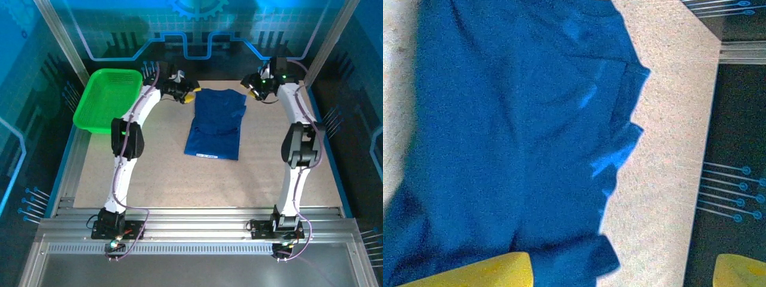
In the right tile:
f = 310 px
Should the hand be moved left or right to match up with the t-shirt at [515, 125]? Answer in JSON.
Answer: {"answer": "left"}
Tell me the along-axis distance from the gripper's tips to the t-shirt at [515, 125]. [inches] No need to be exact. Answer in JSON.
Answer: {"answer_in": 6}
